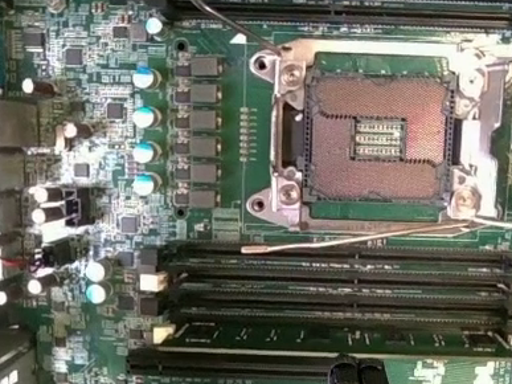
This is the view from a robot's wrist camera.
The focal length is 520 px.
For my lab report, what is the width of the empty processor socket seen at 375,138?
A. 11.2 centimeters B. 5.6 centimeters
B.

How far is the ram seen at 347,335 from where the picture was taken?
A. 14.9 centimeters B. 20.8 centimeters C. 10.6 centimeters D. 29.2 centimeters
B.

